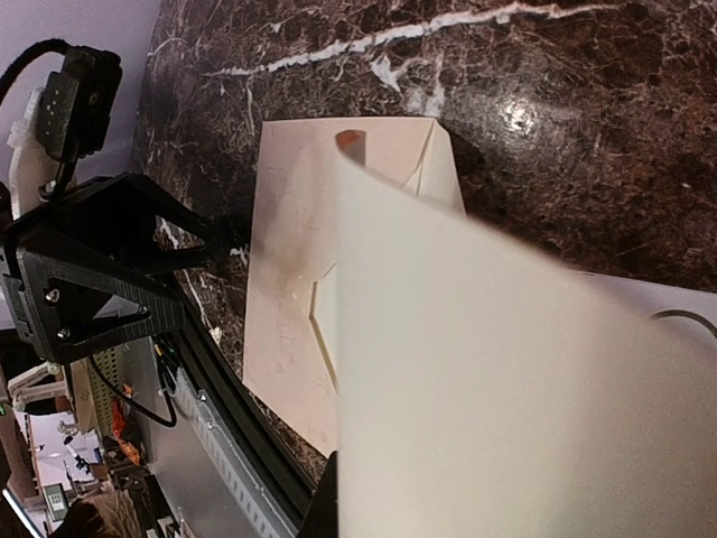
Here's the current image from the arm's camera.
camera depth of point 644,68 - 0.07 m.
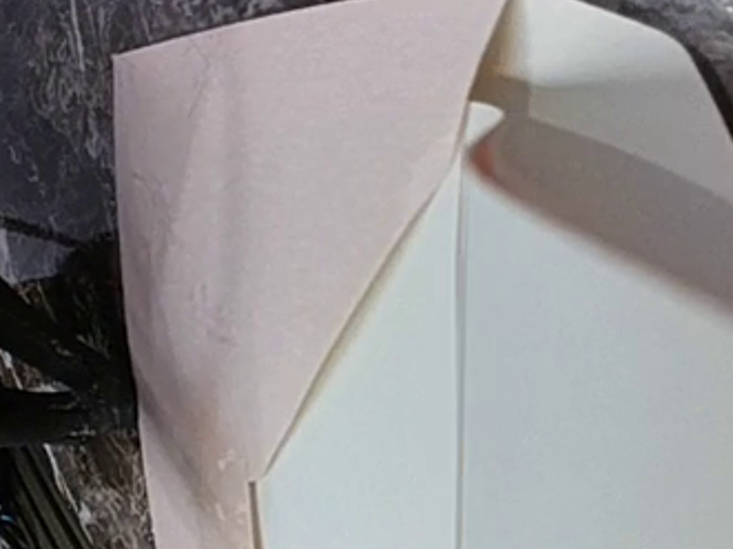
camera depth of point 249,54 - 0.11 m.
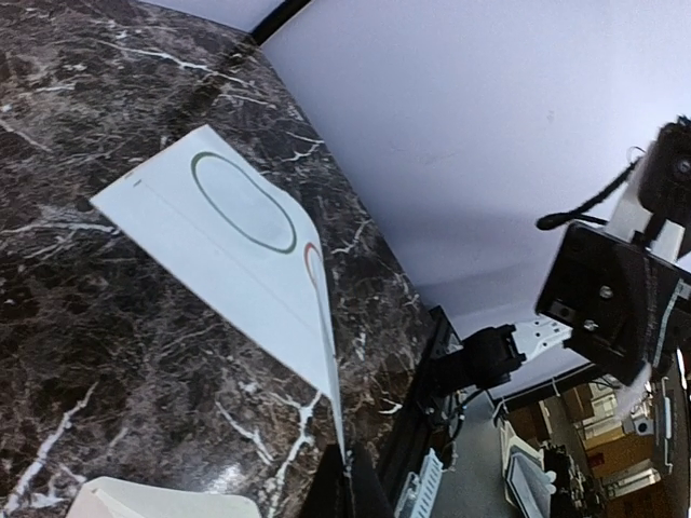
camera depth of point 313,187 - 0.56 m.
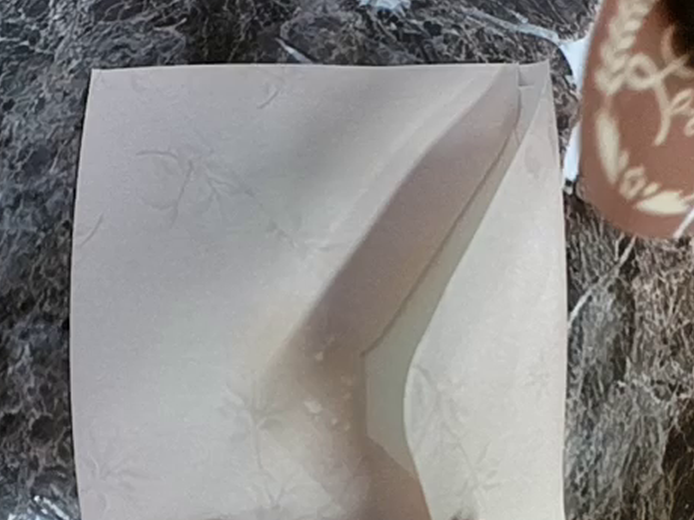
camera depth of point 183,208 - 0.11 m.
